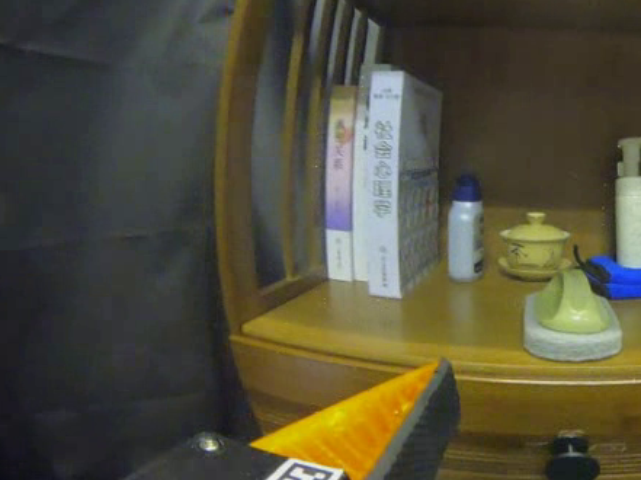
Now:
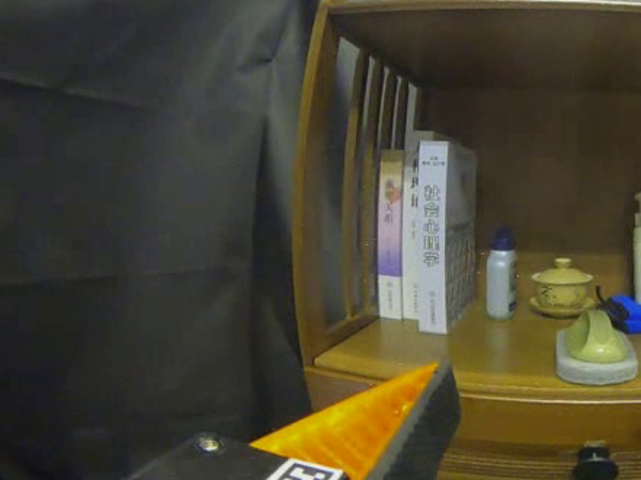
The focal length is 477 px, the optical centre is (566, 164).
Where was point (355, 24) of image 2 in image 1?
out of view
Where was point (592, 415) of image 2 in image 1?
[568, 398]
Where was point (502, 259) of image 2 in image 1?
[466, 211]
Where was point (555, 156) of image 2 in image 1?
[529, 101]
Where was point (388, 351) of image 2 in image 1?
[338, 319]
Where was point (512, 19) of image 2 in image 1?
out of view
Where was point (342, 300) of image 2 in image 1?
[280, 257]
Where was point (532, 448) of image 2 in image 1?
[496, 436]
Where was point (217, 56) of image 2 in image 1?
[178, 8]
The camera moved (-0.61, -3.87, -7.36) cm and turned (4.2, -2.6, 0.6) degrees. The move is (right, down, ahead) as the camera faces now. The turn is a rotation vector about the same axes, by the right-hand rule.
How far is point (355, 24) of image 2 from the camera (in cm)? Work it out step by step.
In image 1: out of view, so can't triangulate
Estimated depth ≈ 44.1 cm
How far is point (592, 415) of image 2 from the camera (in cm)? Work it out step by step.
In image 1: (568, 398)
Lens distortion: too large to triangulate
Estimated depth ≈ 36.3 cm
